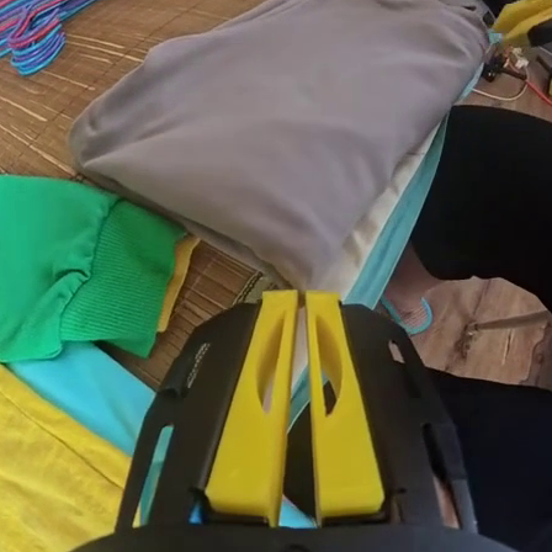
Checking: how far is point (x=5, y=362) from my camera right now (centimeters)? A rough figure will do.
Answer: about 19 cm
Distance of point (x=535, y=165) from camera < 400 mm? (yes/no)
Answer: yes
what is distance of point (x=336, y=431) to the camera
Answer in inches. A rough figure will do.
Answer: about 3 in
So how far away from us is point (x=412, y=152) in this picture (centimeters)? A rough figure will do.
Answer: about 26 cm
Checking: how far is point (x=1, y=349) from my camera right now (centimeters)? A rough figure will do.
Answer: about 19 cm
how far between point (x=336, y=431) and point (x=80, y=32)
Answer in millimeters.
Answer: about 552 mm
